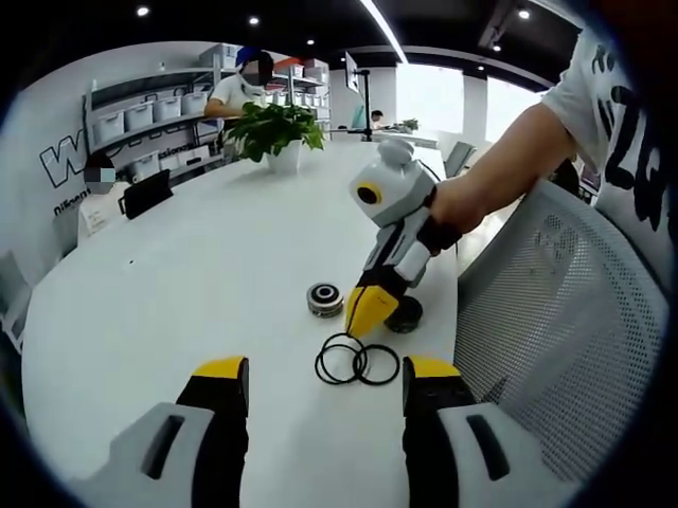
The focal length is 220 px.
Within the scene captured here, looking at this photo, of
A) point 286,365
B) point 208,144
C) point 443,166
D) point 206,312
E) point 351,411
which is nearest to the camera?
point 351,411

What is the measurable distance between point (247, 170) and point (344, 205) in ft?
2.147

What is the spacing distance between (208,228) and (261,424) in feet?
1.421

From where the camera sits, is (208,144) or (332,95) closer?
(208,144)

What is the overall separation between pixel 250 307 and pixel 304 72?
4551mm

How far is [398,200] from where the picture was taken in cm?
20.6

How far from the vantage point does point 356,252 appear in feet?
1.153

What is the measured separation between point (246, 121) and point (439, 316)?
2.822 ft

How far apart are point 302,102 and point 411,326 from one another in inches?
159.83

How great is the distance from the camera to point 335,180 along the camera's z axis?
2.262 ft

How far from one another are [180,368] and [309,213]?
15.31 inches

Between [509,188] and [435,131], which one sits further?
[435,131]

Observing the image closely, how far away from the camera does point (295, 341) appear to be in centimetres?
22.1

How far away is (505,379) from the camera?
0.143 m

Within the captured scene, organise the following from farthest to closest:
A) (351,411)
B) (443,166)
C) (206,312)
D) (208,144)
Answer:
(208,144), (443,166), (206,312), (351,411)

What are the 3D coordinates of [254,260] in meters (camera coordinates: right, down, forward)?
(-0.129, 0.005, 0.339)

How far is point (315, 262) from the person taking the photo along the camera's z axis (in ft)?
1.087

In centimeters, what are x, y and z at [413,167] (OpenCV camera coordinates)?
(7.7, -9.1, 20.3)

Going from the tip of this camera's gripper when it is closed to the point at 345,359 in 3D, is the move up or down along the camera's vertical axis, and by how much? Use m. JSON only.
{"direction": "down", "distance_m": 0.040}

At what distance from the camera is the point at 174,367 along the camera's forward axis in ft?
0.581

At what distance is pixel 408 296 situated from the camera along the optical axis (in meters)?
0.246

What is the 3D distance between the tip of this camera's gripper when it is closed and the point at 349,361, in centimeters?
9.5

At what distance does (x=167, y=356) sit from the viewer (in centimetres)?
18.8

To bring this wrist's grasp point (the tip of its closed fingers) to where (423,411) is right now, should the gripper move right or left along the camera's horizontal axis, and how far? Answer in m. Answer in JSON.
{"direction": "right", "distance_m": 0.028}

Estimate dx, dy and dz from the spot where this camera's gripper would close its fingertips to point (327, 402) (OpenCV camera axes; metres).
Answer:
(-0.011, 0.068, 0.050)

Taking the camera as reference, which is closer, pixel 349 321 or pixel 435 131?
pixel 349 321

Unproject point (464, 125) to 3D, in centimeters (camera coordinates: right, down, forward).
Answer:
(287.3, -297.4, 376.9)
